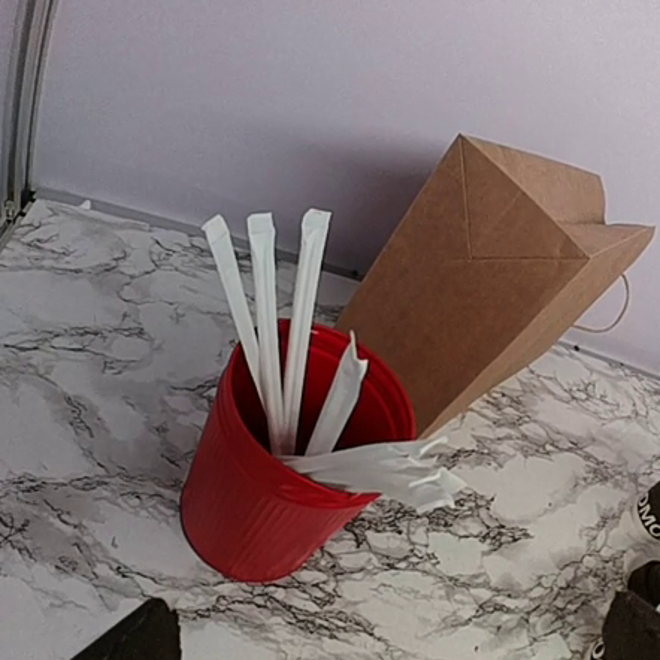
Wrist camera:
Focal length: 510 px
Q1. If the gripper swept sideways toward the red cup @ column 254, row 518, which of its sides, left or right, would the gripper reach last, as seen from the camera?
A. left B. right
A1. A. left

Q2. Which image half, left or right, should the arm drop a lid in so it is on the other side from the part of the paper bag @ column 503, row 250?
A. right B. left
A2. B. left

